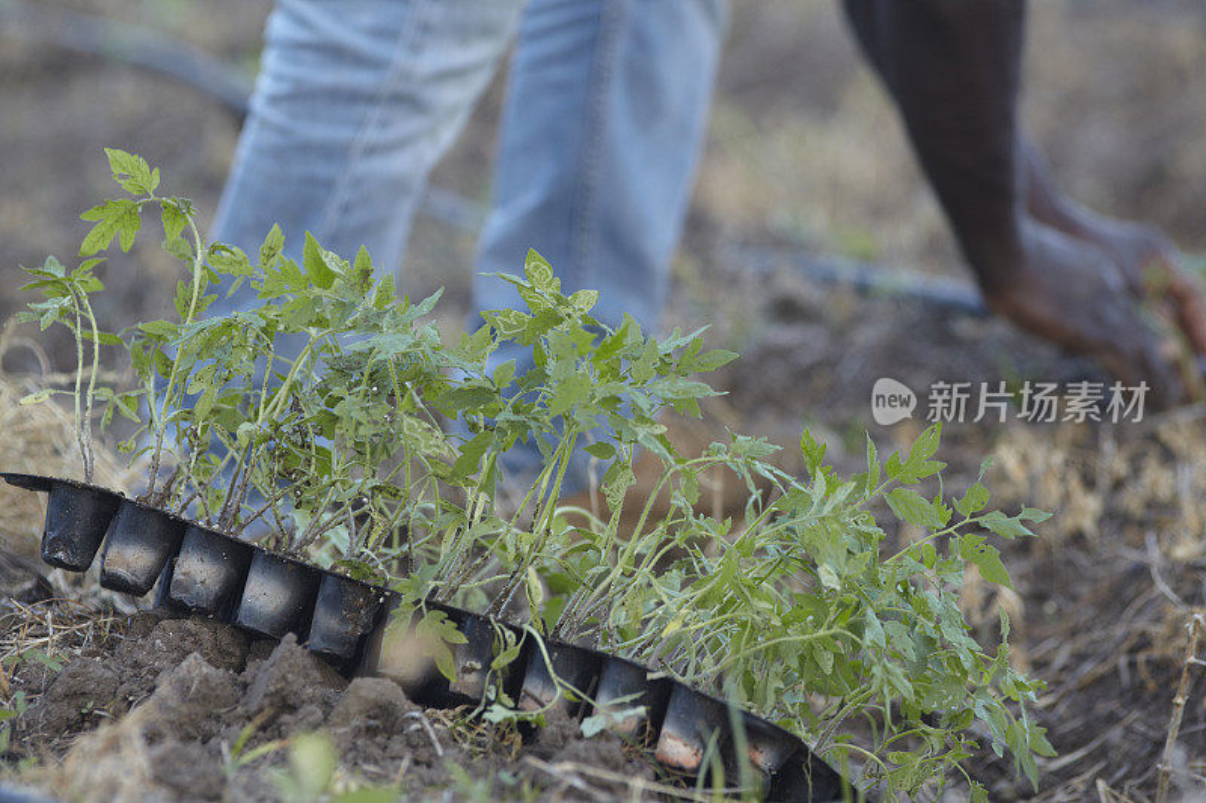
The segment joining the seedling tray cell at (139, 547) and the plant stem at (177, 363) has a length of 9 centimeters.
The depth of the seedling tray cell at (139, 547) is 74 centimeters.
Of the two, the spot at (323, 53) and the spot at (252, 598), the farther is the spot at (323, 53).
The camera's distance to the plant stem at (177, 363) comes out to 73 centimeters.
